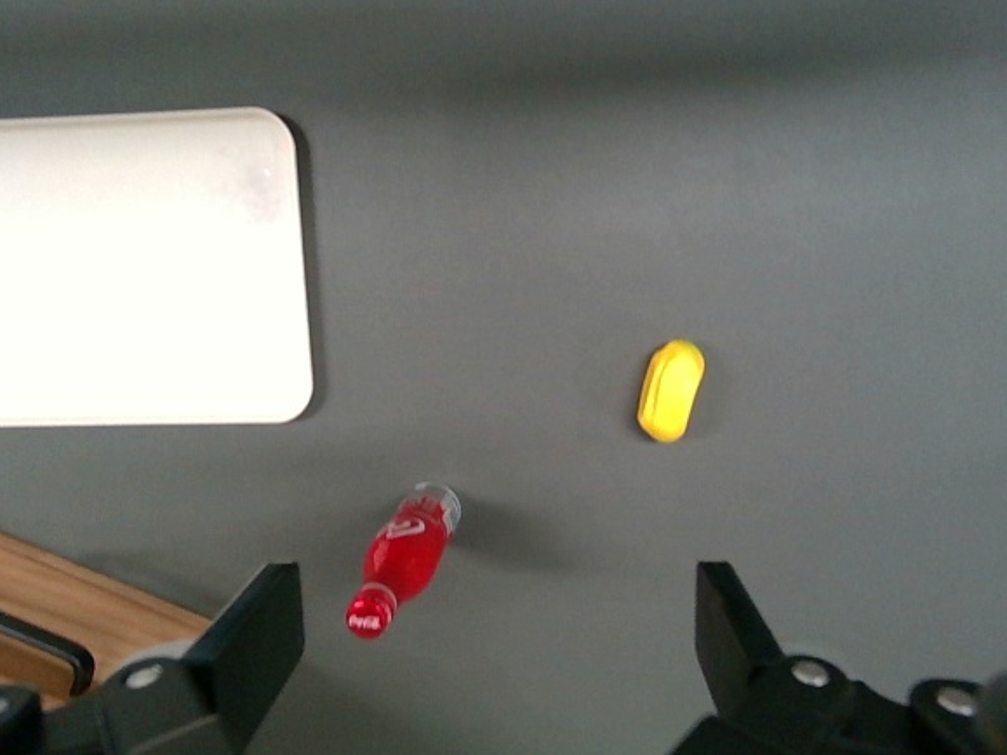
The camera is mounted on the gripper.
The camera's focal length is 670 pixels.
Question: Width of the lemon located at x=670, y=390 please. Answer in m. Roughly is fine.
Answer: 0.04

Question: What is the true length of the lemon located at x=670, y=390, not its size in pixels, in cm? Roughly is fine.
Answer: 9

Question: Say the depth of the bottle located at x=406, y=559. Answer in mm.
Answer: 476

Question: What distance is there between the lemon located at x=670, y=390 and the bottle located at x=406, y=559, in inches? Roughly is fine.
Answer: 9

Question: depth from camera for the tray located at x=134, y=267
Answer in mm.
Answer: 583

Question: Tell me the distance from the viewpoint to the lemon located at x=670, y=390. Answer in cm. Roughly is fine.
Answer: 53

